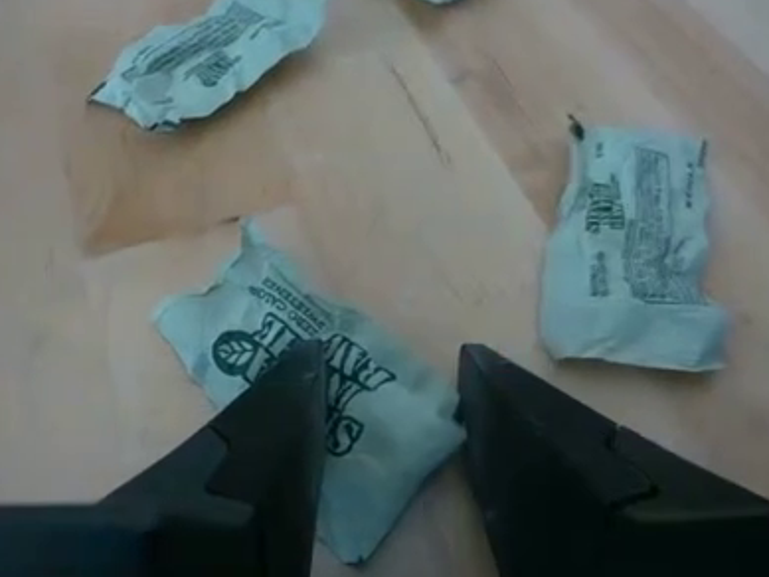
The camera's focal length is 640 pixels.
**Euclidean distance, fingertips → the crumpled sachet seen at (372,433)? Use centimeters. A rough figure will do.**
1cm

